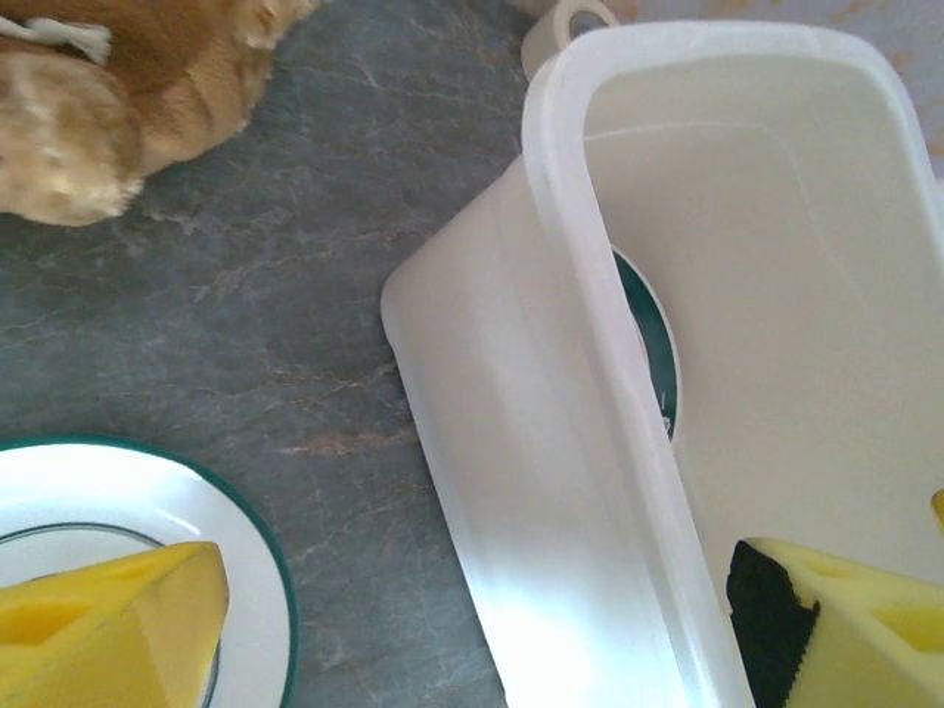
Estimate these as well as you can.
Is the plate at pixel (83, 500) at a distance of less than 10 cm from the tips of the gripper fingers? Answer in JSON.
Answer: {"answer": false}
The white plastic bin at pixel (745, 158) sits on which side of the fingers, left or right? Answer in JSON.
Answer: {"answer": "right"}
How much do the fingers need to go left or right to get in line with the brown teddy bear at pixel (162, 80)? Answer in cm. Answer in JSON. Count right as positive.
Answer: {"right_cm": -10.6}
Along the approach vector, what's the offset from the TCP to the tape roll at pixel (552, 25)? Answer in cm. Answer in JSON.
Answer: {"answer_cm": 35.0}
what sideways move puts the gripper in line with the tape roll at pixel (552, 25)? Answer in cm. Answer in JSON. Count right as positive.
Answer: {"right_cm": 4.9}
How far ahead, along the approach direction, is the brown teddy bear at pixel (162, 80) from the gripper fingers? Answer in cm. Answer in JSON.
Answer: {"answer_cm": 14.6}
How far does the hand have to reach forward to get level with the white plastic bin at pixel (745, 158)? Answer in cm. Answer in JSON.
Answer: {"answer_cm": 25.1}
